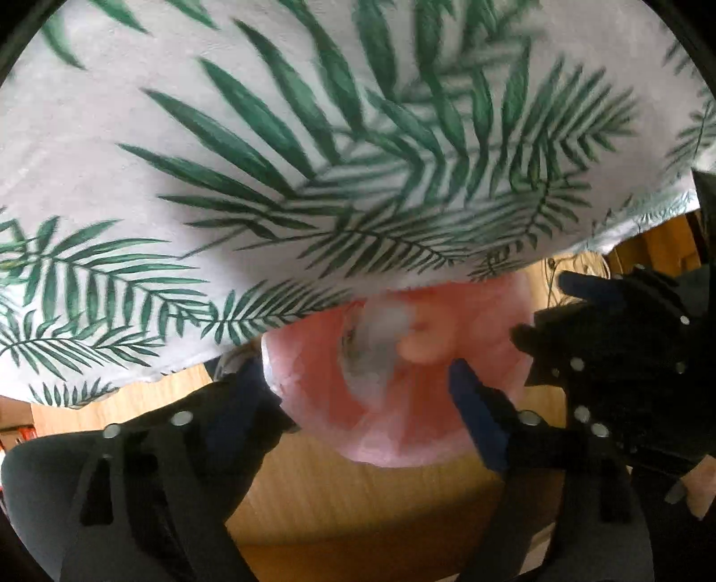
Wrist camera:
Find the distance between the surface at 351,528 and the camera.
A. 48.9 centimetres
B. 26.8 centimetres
A
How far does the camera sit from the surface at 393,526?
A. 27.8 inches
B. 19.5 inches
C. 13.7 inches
B
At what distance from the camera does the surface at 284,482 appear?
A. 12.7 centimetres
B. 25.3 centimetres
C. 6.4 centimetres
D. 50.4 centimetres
D
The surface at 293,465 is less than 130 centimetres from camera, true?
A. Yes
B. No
A
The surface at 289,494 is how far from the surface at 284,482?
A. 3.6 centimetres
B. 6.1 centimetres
A
